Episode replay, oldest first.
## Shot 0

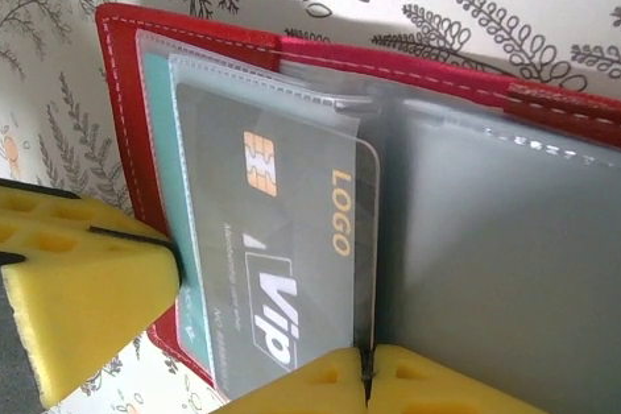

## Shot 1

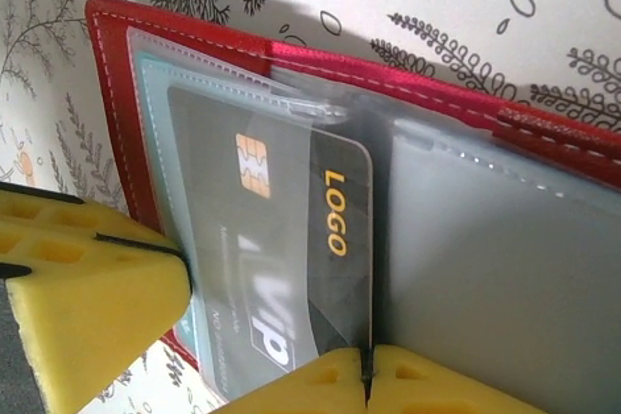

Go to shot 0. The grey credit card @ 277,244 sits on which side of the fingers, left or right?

left

